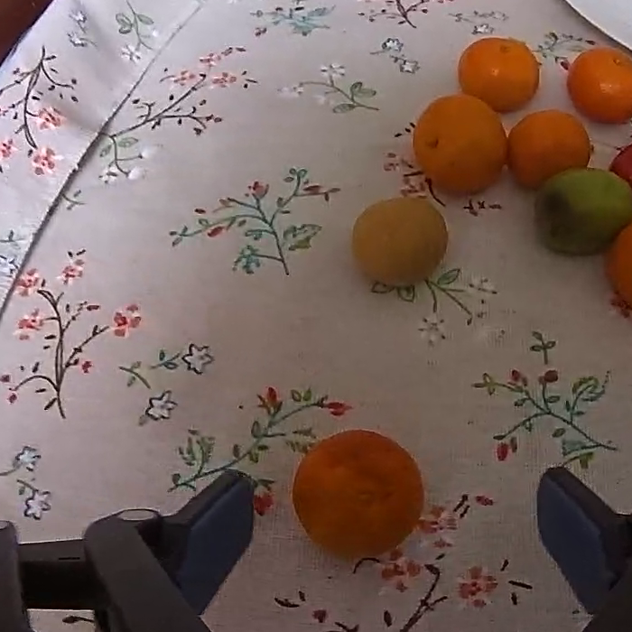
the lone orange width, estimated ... 3.2 centimetres
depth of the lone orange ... 15.2 centimetres
